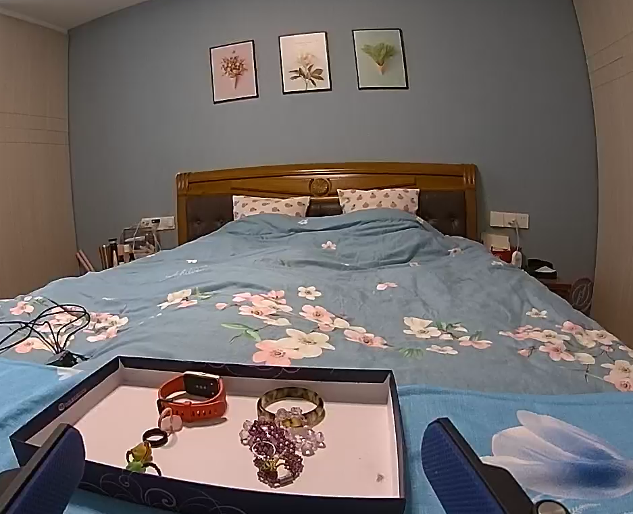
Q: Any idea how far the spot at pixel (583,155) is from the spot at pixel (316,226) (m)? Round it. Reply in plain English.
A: About 1.8 meters apart.
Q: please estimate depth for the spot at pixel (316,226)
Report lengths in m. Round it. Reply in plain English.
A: Depth: 2.1 meters.
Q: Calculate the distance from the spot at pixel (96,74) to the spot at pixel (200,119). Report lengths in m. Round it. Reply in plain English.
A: Estimated: 1.0 meters.
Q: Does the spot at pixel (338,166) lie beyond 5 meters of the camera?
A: nope
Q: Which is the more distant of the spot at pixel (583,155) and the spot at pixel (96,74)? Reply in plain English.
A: The spot at pixel (96,74), I'd say.
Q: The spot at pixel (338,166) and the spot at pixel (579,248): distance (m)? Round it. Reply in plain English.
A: They're about 1.6 meters apart.
